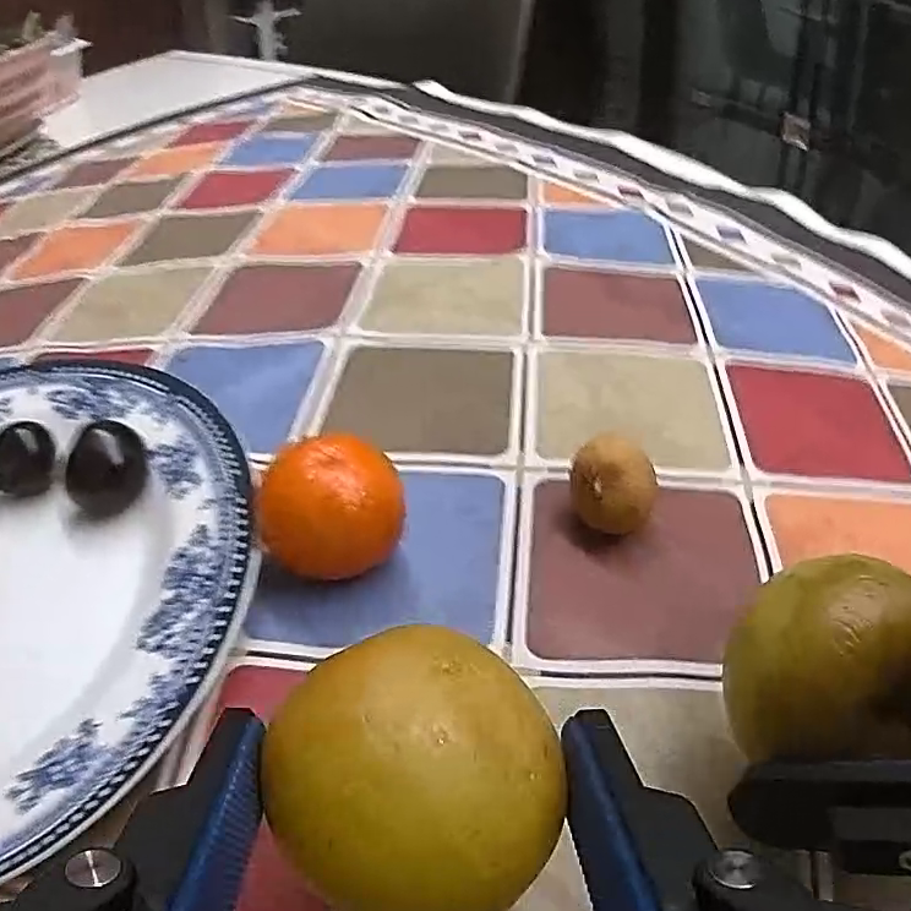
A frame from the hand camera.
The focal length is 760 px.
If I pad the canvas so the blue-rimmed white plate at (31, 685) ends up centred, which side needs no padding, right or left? right
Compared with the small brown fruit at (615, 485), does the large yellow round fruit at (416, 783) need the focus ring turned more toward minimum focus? yes
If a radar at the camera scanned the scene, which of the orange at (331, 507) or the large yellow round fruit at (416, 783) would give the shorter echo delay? the large yellow round fruit
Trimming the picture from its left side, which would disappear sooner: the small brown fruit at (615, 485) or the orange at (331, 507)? the orange
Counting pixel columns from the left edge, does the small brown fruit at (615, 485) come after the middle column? yes
